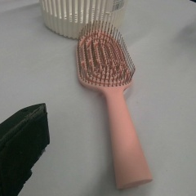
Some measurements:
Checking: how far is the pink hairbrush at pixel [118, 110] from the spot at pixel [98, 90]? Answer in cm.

4.1 centimeters.

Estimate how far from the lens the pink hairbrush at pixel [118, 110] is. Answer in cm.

18.5 centimeters.

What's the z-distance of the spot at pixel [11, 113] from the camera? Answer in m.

0.198 meters.

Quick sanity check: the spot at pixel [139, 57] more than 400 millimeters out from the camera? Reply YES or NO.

NO.

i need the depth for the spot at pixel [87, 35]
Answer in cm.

27.4 centimeters.

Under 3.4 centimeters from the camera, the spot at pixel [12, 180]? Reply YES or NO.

NO.

